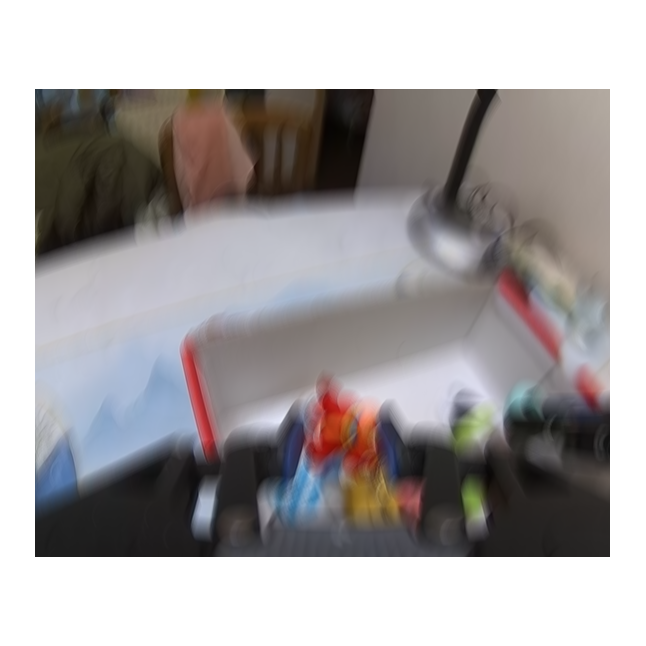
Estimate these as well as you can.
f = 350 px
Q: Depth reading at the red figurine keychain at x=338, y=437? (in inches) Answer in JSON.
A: {"answer_in": 5.7}
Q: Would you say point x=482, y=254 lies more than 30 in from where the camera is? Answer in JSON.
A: {"answer": false}
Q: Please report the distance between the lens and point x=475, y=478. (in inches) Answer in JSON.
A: {"answer_in": 3.5}
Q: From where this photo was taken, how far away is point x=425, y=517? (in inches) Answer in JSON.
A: {"answer_in": 2.4}
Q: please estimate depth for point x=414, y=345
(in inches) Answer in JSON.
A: {"answer_in": 13.2}
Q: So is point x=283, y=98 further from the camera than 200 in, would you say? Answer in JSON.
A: {"answer": false}
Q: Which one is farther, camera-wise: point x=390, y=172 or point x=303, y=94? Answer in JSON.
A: {"answer": "point x=303, y=94"}
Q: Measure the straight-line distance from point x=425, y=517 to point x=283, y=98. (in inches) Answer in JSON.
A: {"answer_in": 83.6}
